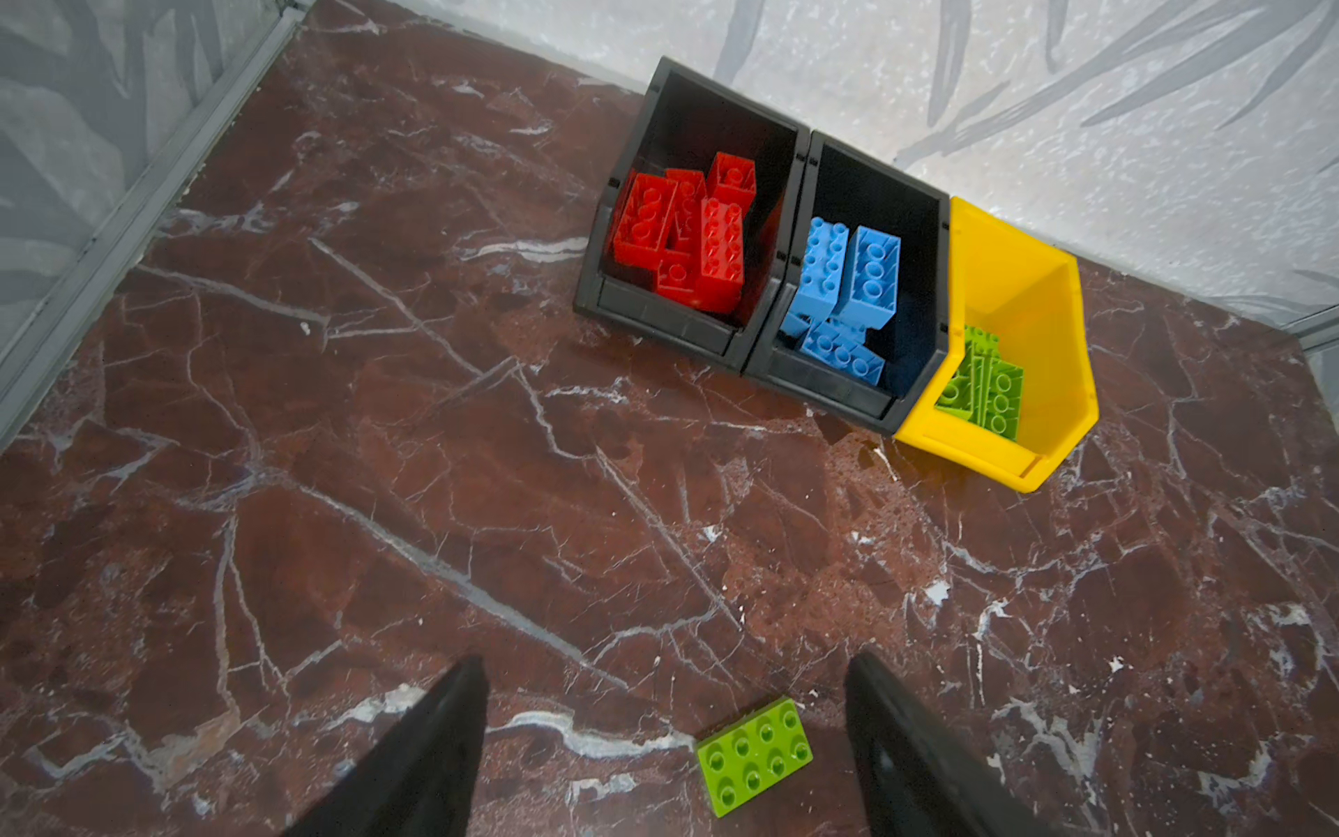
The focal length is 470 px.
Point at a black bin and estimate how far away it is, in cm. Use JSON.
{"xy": [694, 120], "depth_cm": 36.0}
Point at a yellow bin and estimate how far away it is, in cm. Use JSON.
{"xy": [1015, 294], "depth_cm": 39.9}
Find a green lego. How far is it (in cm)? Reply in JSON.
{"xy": [755, 751], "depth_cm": 26.2}
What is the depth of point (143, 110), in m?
0.334
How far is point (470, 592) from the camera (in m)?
0.262
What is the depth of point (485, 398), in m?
0.301
